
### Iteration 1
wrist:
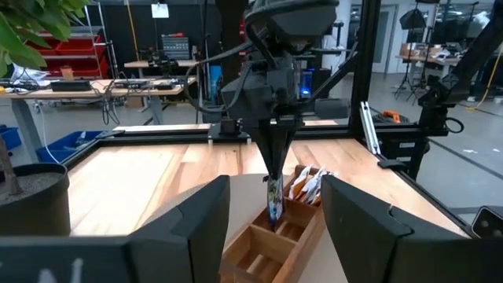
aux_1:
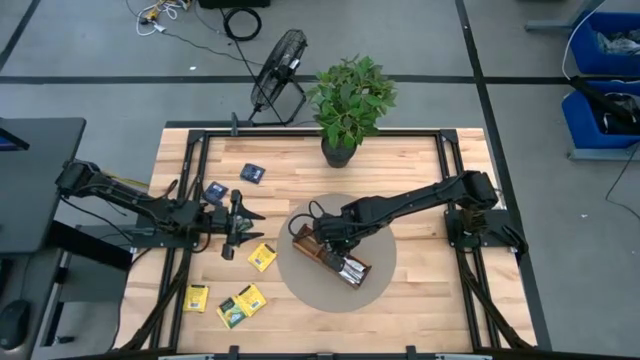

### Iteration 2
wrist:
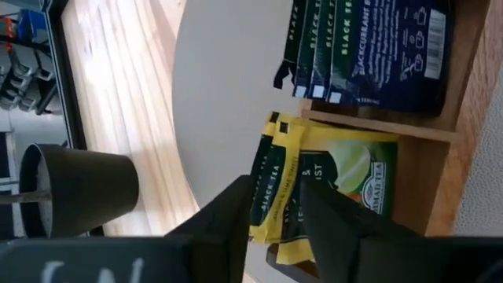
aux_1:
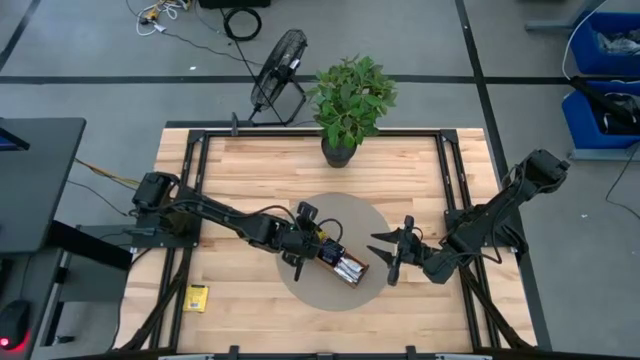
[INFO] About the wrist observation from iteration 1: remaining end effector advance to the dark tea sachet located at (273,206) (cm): 18.4
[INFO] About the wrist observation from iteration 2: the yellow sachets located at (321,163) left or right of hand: right
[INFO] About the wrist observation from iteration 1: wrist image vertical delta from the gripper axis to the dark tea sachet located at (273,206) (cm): down: 13.2
